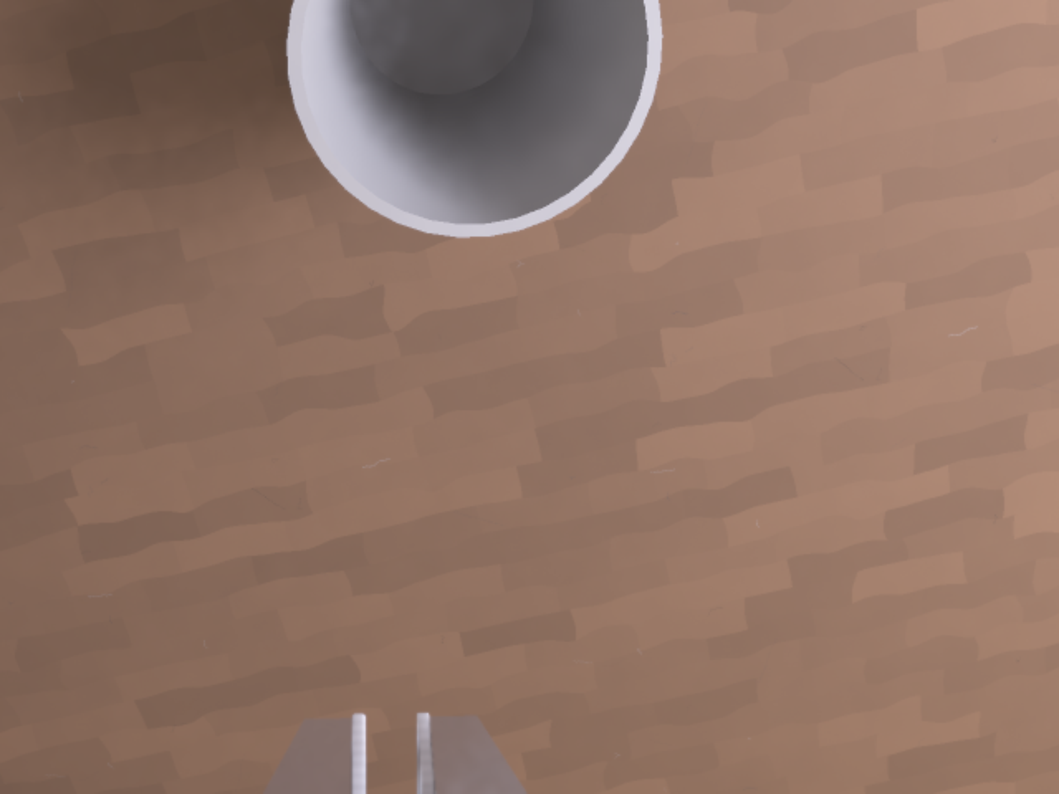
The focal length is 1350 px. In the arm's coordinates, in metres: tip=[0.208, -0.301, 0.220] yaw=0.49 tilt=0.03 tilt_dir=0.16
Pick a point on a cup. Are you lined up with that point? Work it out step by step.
Cup: pixel (472, 103)
Where the gripper would land: (346, 150)
Gap right in the picture ≈ 0.034 m
Gap up in the picture ≈ 0.016 m
Picture right, in the arm's axes = (cos(yaw), sin(yaw)) = (cos(0.49), sin(0.49)) = (0.882, 0.471)
Picture up, in the arm's axes = (-sin(yaw), cos(yaw)) = (-0.471, 0.882)
Move = gap right * picture right + gap up * picture up = 0.034 * (0.882, 0.471) + 0.016 * (-0.471, 0.882) = (0.022, 0.030) m
Goal = tip + move = (0.208, -0.301) + (0.022, 0.030) = (0.230, -0.271) m
Length of the move = sqrt(0.022^2 + 0.030^2) = 0.037 m
Lined up (within 0.02 m)? 0.037 >= 0.02, so no
